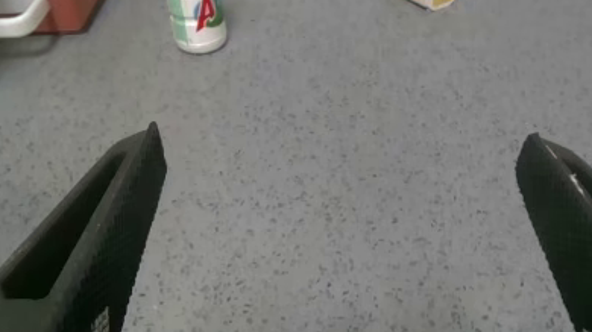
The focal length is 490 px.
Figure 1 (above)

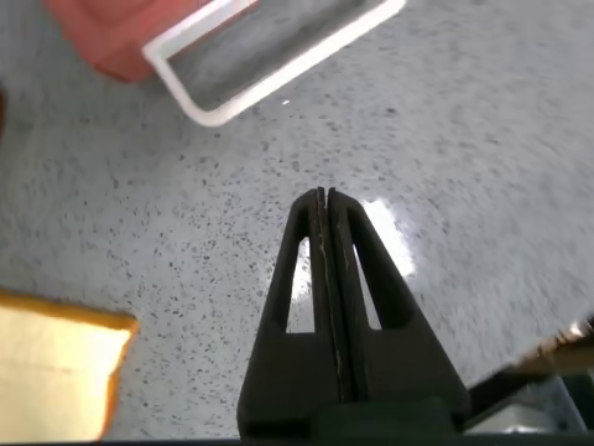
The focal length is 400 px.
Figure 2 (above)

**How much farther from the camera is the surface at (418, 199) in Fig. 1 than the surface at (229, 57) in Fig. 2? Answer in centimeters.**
7.3 cm

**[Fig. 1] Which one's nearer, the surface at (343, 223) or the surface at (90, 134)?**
the surface at (343, 223)

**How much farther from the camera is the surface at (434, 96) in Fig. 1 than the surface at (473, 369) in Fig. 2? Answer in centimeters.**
7.8 cm

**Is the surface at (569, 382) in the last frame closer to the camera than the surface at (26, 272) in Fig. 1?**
no

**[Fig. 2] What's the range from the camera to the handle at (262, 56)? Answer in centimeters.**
about 26.7 cm

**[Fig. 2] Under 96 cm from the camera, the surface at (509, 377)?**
yes

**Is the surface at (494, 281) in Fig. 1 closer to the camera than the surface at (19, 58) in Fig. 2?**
no

